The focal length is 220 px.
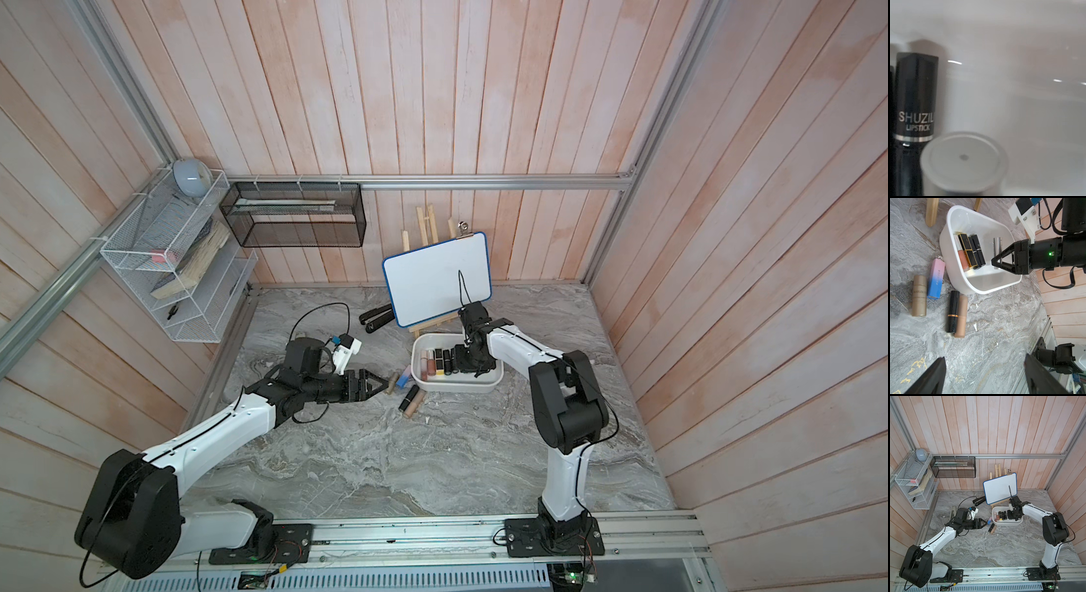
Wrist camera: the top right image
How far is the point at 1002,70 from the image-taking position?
0.365 ft

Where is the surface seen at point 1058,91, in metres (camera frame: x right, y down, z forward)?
(0.033, -0.002, 0.112)

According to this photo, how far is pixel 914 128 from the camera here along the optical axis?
9.8 cm

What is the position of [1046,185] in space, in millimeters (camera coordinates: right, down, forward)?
(31, 44, 117)

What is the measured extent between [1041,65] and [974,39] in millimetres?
35

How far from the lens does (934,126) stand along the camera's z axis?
10.5 cm

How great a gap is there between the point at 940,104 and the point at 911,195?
46mm

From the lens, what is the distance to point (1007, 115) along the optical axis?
0.11 meters

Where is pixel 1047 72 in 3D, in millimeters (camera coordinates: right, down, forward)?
(28, -11, 110)

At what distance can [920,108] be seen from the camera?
9.8 centimetres

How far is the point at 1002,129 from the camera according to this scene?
0.378ft

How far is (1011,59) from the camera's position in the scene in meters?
0.11

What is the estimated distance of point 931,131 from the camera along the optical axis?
0.10m

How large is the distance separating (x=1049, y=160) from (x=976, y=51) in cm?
6.5

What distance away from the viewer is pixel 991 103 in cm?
11.4
